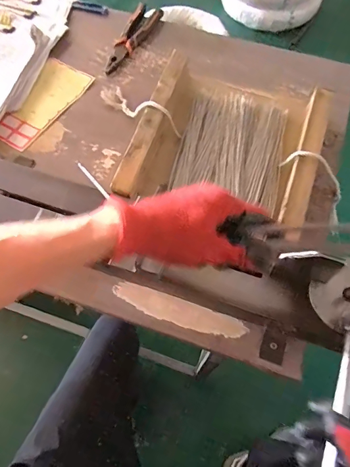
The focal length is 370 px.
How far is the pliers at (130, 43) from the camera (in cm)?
72.0
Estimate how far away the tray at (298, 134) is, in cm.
58.3
